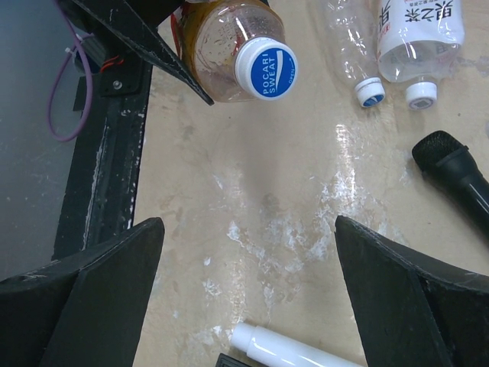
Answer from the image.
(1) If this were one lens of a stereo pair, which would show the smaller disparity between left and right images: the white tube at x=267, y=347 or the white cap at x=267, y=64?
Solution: the white tube
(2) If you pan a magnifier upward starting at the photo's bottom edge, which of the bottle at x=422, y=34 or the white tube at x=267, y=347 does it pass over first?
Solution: the white tube
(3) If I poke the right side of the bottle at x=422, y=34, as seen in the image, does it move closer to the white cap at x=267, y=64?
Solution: yes
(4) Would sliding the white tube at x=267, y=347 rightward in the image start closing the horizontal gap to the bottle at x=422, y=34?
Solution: yes
